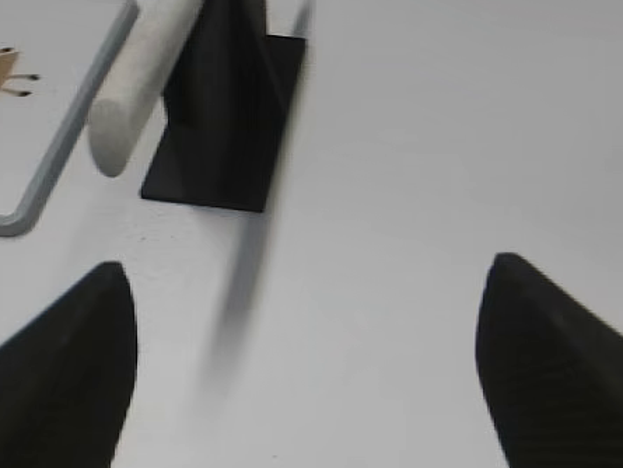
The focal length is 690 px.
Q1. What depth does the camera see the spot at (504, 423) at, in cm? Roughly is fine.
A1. The camera is 11 centimeters from the spot at (504, 423).

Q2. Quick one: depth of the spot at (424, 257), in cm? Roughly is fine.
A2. Depth: 40 centimeters.

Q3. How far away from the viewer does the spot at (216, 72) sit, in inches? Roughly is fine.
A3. Roughly 14 inches.

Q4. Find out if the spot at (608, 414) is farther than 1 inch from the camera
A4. yes

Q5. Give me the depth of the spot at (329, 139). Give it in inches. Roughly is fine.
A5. Close to 17 inches.

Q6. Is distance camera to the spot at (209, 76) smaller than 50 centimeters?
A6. yes

